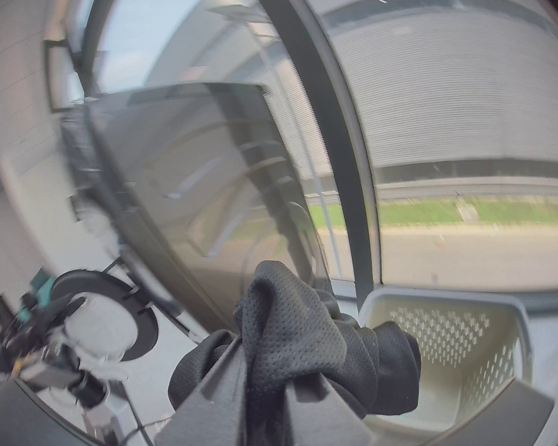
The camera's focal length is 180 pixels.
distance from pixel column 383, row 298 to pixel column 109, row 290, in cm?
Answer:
79.5 cm
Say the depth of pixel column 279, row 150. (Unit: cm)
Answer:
38.8 cm
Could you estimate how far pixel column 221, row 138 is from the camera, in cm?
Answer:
24.9 cm
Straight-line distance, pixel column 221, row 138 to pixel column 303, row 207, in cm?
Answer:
26.7 cm
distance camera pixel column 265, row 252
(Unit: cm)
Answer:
31.0 cm
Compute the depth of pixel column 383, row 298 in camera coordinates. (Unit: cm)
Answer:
35.7 cm
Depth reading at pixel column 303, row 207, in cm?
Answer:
45.6 cm
